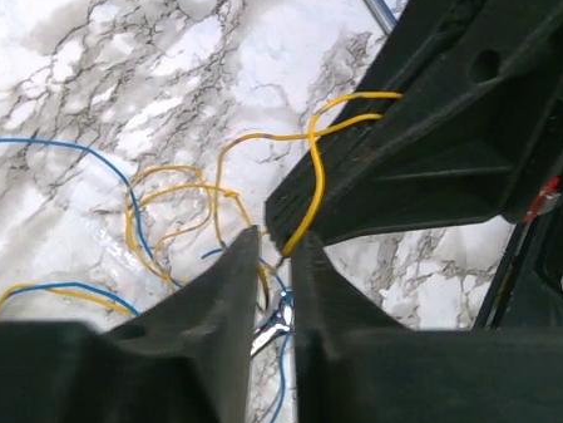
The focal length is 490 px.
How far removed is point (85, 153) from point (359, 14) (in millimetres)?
276

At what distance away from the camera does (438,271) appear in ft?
1.209

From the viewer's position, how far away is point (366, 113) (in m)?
0.147

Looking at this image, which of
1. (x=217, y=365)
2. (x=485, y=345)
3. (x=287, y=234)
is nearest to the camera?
(x=485, y=345)

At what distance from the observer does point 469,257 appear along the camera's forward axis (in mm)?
385

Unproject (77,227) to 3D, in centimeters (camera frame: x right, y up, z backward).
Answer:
(-11.4, -0.9, -27.8)

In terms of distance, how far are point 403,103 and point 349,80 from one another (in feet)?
0.894

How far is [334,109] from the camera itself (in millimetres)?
383

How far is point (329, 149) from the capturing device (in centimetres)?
15.1

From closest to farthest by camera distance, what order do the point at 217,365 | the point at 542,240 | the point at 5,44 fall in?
the point at 217,365, the point at 5,44, the point at 542,240

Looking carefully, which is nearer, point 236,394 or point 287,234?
point 236,394

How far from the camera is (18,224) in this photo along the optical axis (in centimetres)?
26.7

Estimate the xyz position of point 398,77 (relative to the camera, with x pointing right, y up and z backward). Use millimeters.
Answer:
(35, 40, -144)

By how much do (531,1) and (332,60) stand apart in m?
0.293

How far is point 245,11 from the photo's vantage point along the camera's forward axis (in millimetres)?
382

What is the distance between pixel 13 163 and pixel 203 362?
0.259 meters

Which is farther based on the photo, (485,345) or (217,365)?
(217,365)

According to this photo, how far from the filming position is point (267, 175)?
0.339m

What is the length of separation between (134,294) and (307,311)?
21.2 centimetres

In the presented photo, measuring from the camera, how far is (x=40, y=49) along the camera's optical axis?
0.305 m

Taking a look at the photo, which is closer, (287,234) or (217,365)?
(217,365)

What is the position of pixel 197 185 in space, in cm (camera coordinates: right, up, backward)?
(-5.3, 1.7, -31.5)

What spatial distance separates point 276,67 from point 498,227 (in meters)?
0.228
